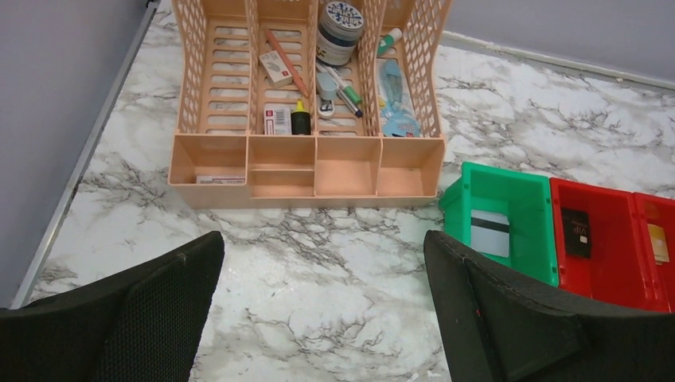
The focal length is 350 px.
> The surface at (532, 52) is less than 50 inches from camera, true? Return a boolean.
true
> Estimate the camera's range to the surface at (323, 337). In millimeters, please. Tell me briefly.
The surface at (323, 337) has a depth from the camera of 421 millimeters.
